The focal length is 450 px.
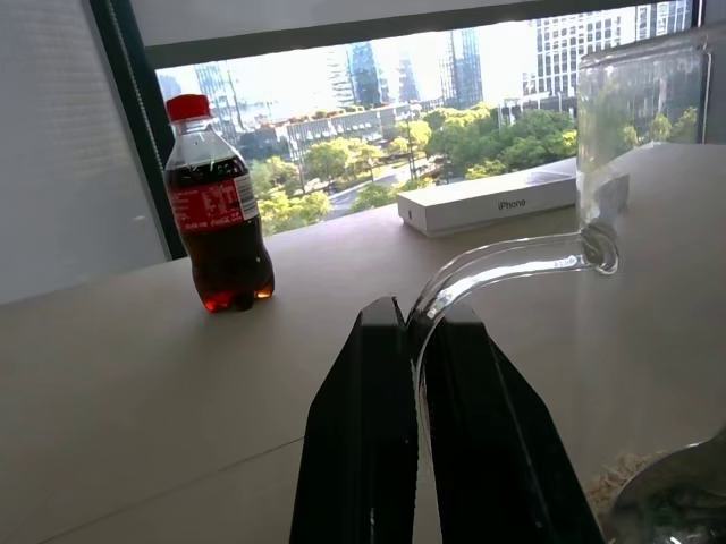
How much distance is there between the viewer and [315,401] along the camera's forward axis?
0.228ft

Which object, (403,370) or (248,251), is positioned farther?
(248,251)

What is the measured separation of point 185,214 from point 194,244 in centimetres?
2.3

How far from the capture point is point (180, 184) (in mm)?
314

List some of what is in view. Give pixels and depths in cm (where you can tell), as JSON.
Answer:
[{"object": "white phone box", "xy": [494, 201], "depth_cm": 44.8}, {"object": "little oatmeal", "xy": [618, 477]}]

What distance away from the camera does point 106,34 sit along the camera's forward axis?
632mm

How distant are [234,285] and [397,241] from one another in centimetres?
18.9

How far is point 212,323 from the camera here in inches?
13.70

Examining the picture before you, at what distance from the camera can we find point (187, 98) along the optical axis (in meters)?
0.317

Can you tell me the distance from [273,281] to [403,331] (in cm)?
31.2

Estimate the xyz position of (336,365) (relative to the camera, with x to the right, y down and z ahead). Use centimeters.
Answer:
(-0.5, 1.5, 7.4)

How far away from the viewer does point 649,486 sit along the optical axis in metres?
0.134

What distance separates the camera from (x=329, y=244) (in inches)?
20.39

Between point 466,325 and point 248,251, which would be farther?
point 248,251

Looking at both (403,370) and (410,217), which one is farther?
(410,217)

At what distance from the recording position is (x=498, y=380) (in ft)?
0.223

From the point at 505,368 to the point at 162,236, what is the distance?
0.764 meters

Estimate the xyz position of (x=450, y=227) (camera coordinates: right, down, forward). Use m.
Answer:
(0.086, -0.045, 0.446)
